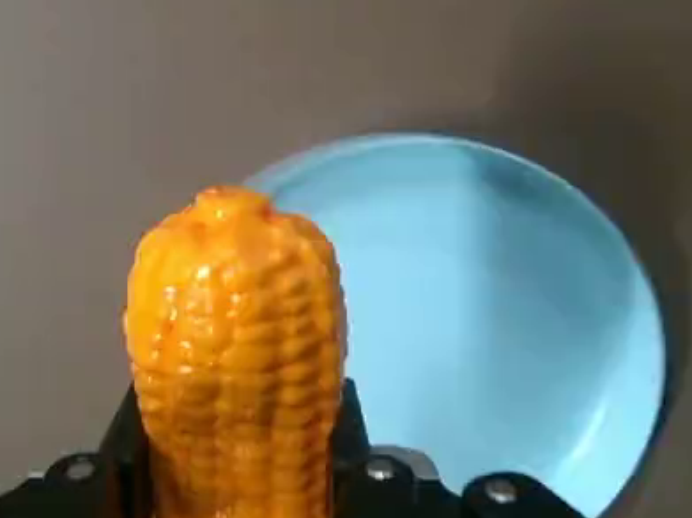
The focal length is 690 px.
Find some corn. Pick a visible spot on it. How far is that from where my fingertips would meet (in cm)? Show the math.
Where the fingertips would meet: pixel (247, 407), depth ≈ 15.6 cm
Corn: pixel (234, 306), depth ≈ 11.4 cm
Ahead = object depth − fingertip depth = 11.4 − 15.6 = -4.2 cm
Right of the fingertips ≈ 0.0 cm
Down from the fingertips ≈ -3.1 cm
Straight-line distance = √(ahead² + right² + down²) = √((-4.2)² + 0.0² + (-3.1)²) = 5.2 cm
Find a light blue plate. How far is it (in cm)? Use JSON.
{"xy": [508, 340], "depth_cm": 25.8}
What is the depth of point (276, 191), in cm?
24.6
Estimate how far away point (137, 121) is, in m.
0.252
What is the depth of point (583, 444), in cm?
26.2
